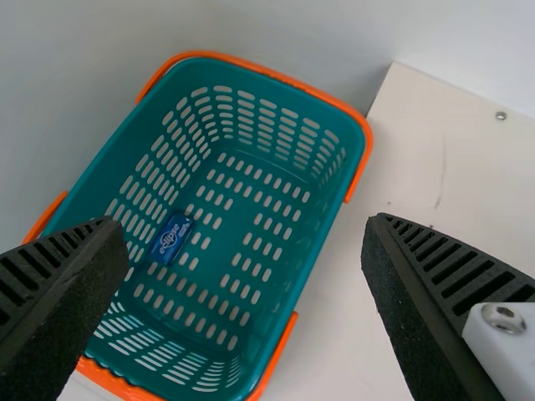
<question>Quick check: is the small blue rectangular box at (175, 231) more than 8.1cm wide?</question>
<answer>Nope</answer>
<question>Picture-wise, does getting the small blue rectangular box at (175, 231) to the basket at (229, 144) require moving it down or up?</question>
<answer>up</answer>
